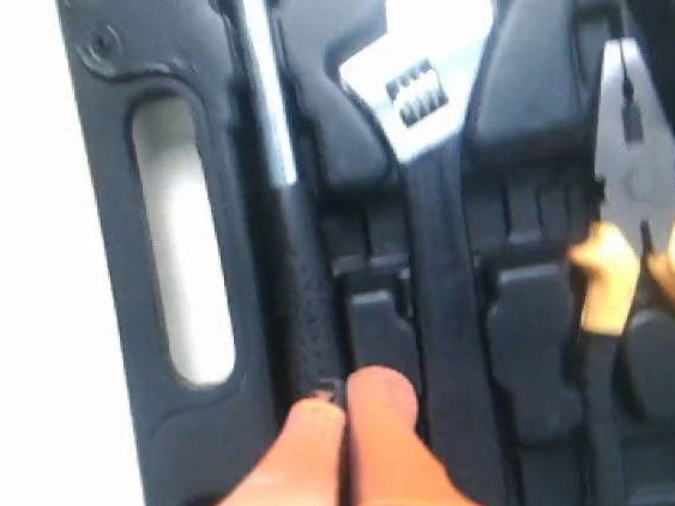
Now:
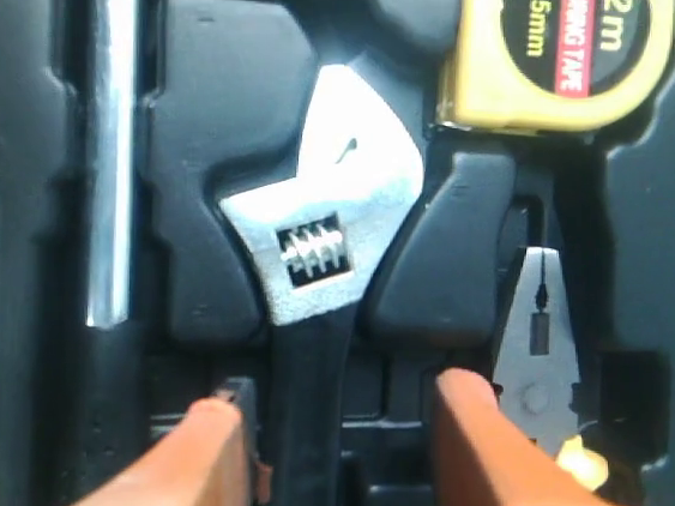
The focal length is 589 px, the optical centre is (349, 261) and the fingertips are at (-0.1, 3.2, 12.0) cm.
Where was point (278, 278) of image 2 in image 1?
[394, 124]
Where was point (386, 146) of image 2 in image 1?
out of view
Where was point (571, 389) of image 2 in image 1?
[673, 168]
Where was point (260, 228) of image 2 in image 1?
[373, 86]
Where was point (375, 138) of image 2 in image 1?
out of view
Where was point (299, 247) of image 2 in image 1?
[404, 93]
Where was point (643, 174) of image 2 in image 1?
out of view
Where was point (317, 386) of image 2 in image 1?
[441, 203]
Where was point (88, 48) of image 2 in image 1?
out of view
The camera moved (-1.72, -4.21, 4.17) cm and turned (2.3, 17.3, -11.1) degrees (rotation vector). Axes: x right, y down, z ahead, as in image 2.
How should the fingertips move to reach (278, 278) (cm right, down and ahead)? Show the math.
Match in image 1: (394, 124)
Lens distortion: small
Corrected for the turn = (394, 124) rotated by (-2.3, -17.3, 11.1) degrees = (239, 141)
Shift in y = 141 - 278 = -137 px
Pixels from centre = 141 - 261 = -120 px
Depth = (focal length * move down - pixels from centre * move ahead) / shift = (589 * (-4.21) - (-120) * 4.17) / (-137) = (-2479.69 - (-500.4)) / (-137) = -1979.29 / (-137) = 14.4 cm
Right of the camera = (x - centre x) * depth / focal length = (278 - 349) * 14.4 / 589 = -1.7 cm
Down from the camera = (y - centre y) * depth / focal length = (278 - 261) * 14.4 / 589 = 0.4 cm
Offset = (right, down, depth) - fingertips = (-1.7, 0.4, 14.4) - (-0.1, 3.2, 12.0) = (-1.6, -2.8, 2.4) cm
Is that point where the fingertips would close? no
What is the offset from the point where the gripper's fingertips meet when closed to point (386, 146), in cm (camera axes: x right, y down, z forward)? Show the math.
Match in image 1: out of view, so can't triangulate
Estimated depth ≈ 14.5 cm
Right of the camera = (x - centre x) * depth / focal length = (386 - 349) * 14.5 / 589 = 0.9 cm
Down from the camera = (y - centre y) * depth / focal length = (146 - 261) * 14.5 / 589 = -2.8 cm
Offset = (right, down, depth) - fingertips = (0.9, -2.8, 14.5) - (-0.1, 3.2, 12.0) = (1.0, -6.0, 2.5) cm
Is that point where the fingertips would close? no
